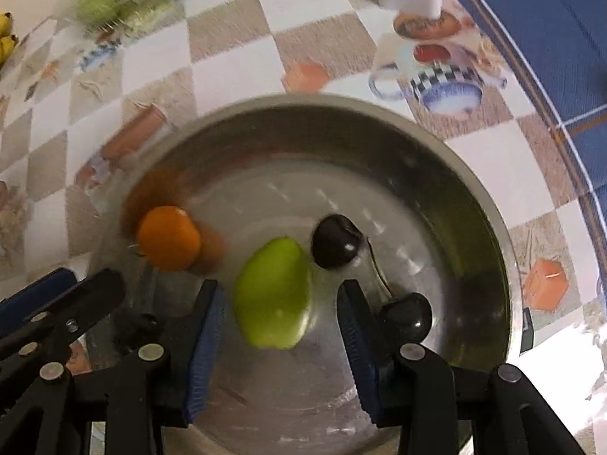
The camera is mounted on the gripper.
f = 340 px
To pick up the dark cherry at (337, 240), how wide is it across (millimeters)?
28 mm
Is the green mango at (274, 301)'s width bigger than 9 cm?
nope
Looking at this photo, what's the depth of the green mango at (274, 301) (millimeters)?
155 mm
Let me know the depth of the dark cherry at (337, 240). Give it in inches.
6.3 in
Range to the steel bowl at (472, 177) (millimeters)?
140 mm
